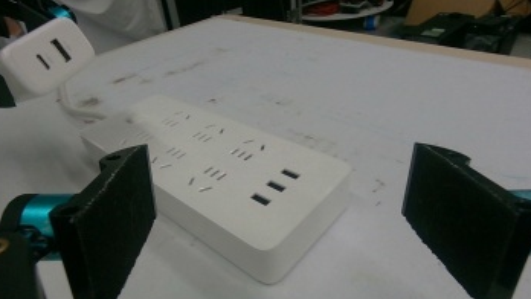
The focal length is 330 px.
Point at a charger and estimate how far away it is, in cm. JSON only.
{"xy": [51, 52], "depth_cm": 17.7}
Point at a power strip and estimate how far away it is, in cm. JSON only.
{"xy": [235, 194], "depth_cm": 19.6}
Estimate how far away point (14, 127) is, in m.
0.372
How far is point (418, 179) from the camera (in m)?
0.101
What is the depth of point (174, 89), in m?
0.409
